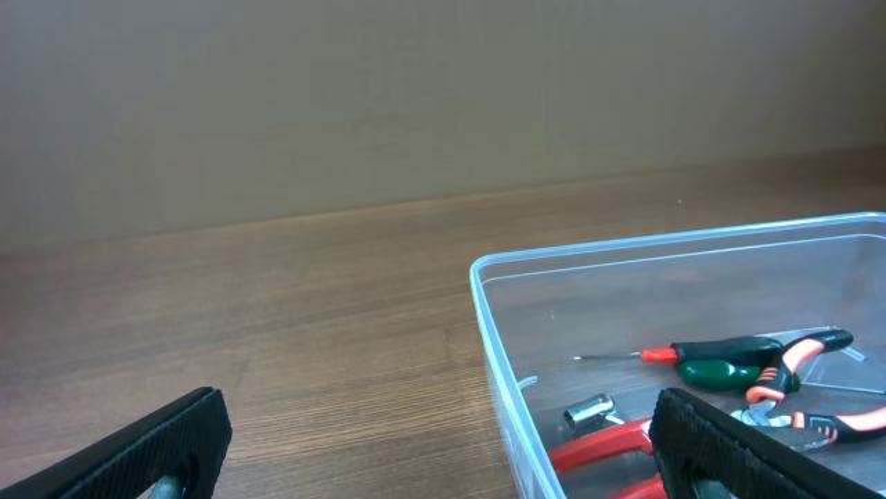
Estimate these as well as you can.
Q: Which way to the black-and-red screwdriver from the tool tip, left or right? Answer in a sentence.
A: The lateral correction needed for the black-and-red screwdriver is to the right.
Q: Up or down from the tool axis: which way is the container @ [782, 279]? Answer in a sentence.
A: In the end effector's frame, the vertical direction toward the container @ [782, 279] is down.
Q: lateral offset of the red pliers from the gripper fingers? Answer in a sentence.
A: The lateral move that lines the hand up with the red pliers is 0.103m to the right.
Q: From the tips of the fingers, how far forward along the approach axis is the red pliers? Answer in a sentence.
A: The remaining forward travel before the fingers are even with the red pliers is 0.111m.
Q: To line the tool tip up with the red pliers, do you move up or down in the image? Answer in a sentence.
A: In this camera frame, the fingers aim at the red pliers once they move down.
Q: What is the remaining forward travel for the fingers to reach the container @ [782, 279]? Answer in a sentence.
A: The forward distance from the fingertips along the gripper's axis to the container is 0.220m.
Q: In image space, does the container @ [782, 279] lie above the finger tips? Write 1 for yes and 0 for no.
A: 1.
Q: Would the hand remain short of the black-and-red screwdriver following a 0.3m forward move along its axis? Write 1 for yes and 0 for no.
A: 0
